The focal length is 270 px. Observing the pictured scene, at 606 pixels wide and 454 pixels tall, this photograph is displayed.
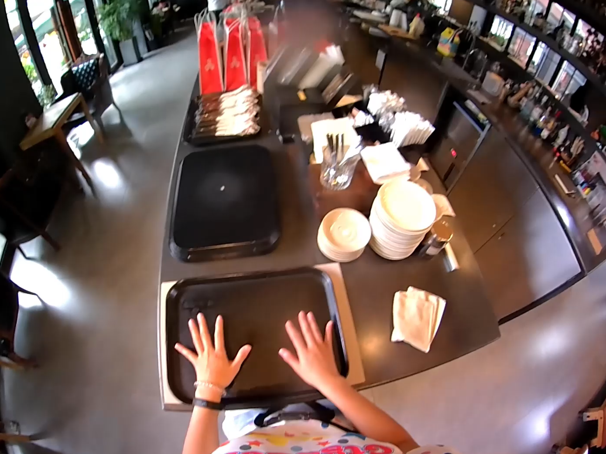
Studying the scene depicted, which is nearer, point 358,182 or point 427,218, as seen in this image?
point 427,218

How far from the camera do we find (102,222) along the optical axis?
170.3 centimetres

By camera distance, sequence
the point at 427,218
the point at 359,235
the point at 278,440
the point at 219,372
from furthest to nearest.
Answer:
the point at 359,235, the point at 427,218, the point at 219,372, the point at 278,440

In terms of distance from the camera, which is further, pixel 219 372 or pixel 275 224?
pixel 275 224

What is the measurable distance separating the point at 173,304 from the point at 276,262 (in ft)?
0.885

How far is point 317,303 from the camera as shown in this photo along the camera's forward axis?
588mm

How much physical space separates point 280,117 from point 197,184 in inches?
16.18

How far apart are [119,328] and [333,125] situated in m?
1.630

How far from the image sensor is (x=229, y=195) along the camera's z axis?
0.708 metres

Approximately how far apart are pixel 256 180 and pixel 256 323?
395 mm

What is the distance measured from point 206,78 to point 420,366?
1.339 meters

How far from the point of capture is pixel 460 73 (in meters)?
1.764

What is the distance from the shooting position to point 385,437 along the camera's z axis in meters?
0.341

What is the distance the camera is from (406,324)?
1.809 feet

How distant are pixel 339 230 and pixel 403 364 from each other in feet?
1.165

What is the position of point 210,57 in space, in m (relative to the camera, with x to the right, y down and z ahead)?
(-0.396, -0.759, 0.957)

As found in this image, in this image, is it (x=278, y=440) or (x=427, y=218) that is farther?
(x=427, y=218)

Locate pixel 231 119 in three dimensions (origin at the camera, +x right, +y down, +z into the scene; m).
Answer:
(-0.267, -0.413, 0.939)

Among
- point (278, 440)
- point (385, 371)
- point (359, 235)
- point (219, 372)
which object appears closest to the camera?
point (278, 440)

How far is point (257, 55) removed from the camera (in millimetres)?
994

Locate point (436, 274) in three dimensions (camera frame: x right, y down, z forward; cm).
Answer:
(37.3, 12.6, 66.8)

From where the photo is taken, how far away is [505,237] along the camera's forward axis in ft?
4.272

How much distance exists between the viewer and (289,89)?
2.933 feet
